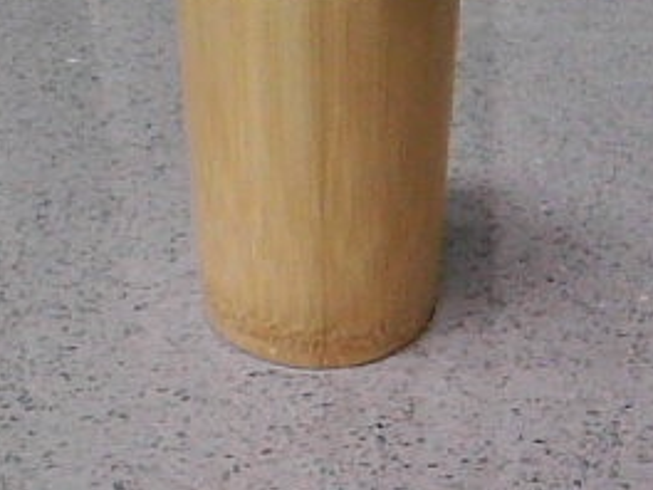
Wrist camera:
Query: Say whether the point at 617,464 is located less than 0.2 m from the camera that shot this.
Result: No
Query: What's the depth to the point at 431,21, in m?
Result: 0.333 m
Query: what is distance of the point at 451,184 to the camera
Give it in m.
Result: 0.478 m
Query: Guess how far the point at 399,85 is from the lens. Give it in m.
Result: 0.336 m
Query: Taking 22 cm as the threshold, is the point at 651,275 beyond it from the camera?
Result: Yes
